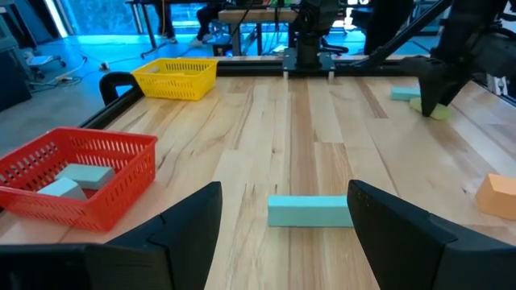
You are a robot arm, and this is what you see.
Across and up/down, how far is the blue block at 312,212 from where the TCP is pointing? (Unit: inches)
right: 2 inches; down: 4 inches

Which of the red bin at 68,145 or the orange block at 495,196 is nearest the gripper's fingertips?
the orange block

remaining end effector advance to the blue block at 312,212? (Unit: inches)
5 inches

